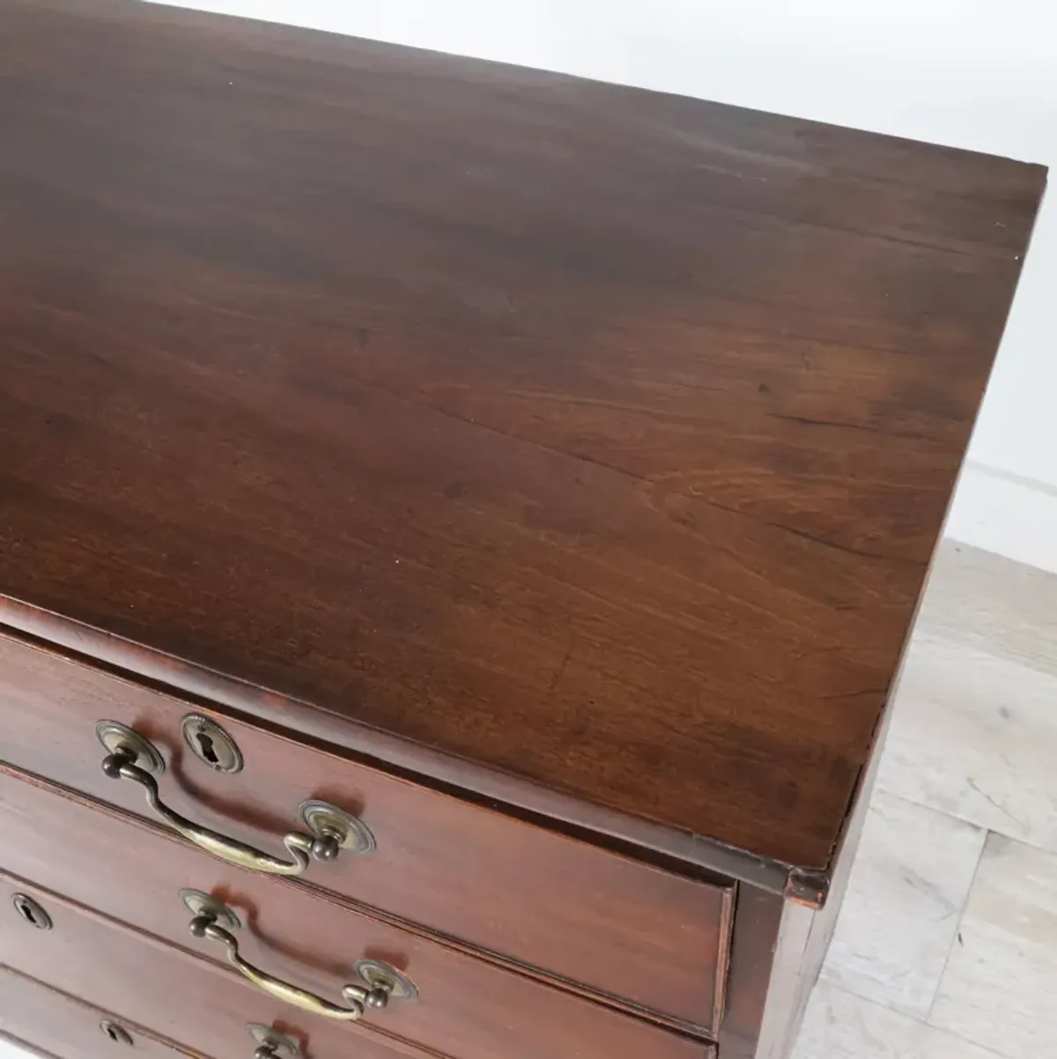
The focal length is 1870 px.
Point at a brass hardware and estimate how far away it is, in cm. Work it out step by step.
Location: (223, 846)
Edge pixels: (104, 759), (369, 850)
Span in pixels = sqrt((369 - 104)^2 + (850 - 759)^2) = 280 px
Physical span: about 12.0 cm
Depth = focal length * physical span / span in pixels = 1870 * 12.0 / 280 = 80.1 cm
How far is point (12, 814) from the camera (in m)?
0.91
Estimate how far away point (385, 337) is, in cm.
85.0
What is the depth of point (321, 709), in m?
0.72
